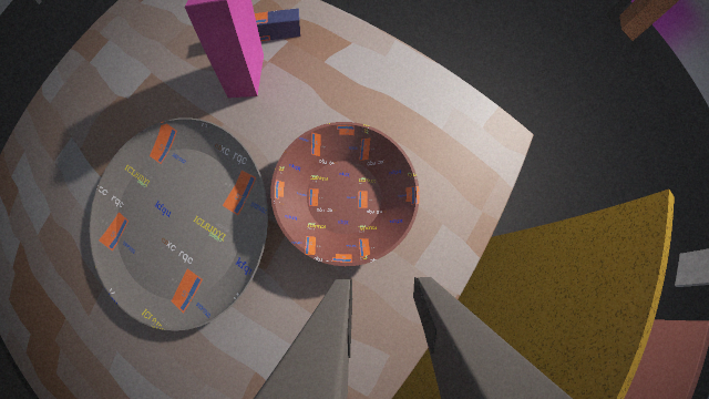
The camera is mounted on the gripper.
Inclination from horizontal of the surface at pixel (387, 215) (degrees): 43
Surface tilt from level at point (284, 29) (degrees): 90
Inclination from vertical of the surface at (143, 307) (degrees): 59
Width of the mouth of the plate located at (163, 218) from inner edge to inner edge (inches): 9.1
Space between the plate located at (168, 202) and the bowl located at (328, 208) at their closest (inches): 0.6
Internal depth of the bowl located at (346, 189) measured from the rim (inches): 1.1
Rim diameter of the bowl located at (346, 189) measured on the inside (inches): 5.4
